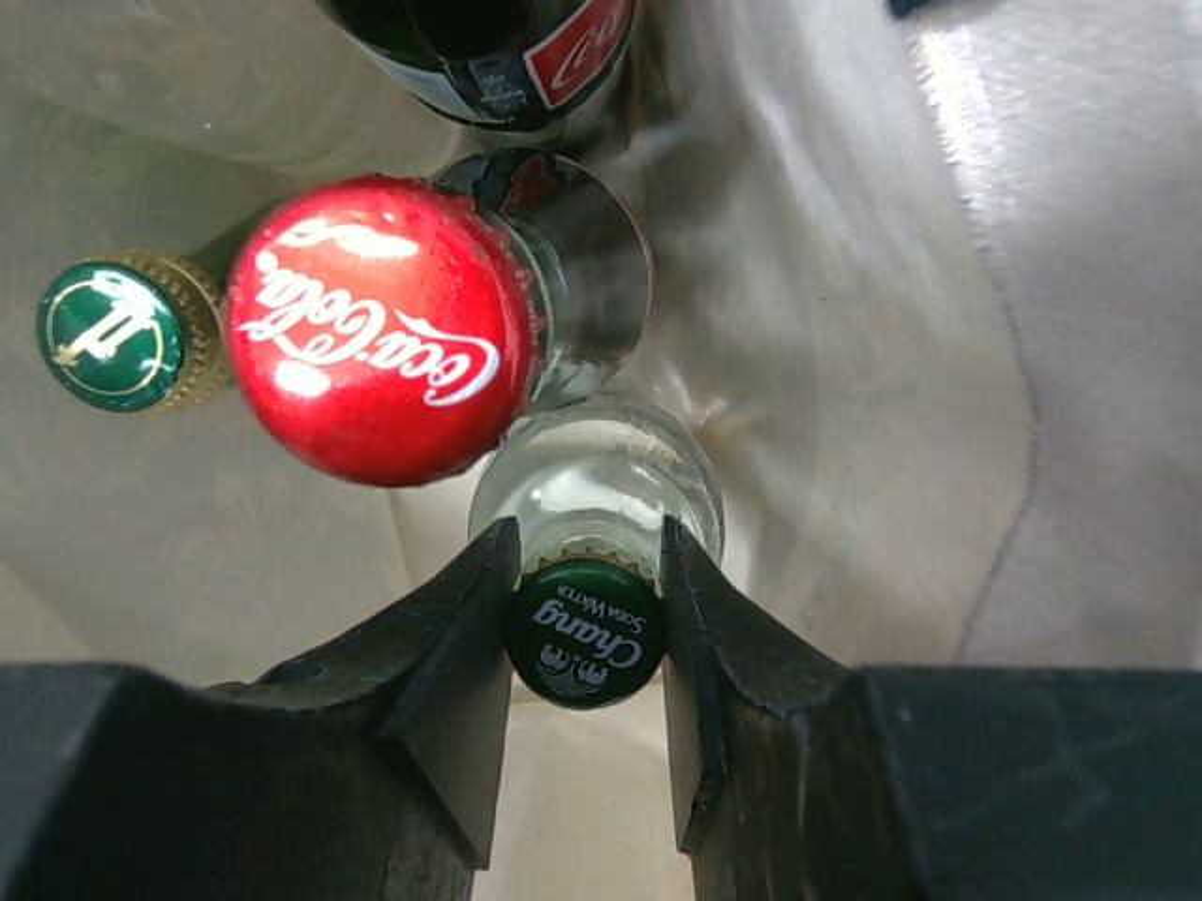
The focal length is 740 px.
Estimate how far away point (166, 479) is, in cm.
22.7
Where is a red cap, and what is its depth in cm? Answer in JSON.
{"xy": [385, 348], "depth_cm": 6.1}
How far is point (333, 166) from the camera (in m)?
0.21
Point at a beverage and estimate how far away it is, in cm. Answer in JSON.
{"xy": [528, 70], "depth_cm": 13.4}
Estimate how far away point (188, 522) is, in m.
0.23
